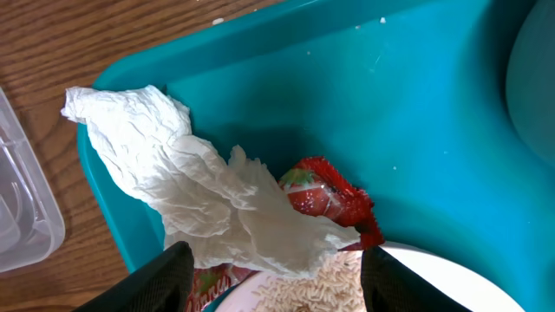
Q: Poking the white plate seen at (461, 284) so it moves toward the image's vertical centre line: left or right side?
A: right
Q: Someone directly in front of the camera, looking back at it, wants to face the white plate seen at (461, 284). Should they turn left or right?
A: left
